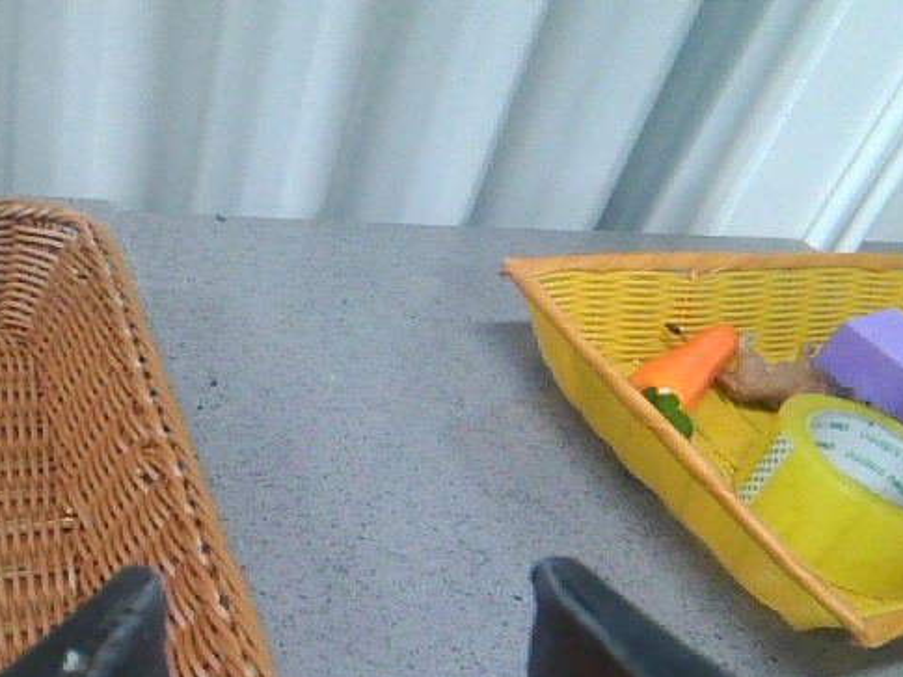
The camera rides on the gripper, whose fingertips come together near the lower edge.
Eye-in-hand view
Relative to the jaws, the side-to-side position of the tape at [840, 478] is 25.4 centimetres to the right.
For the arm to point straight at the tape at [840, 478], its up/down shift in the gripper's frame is 12.5 centimetres down.
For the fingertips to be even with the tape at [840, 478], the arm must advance 32.4 centimetres.
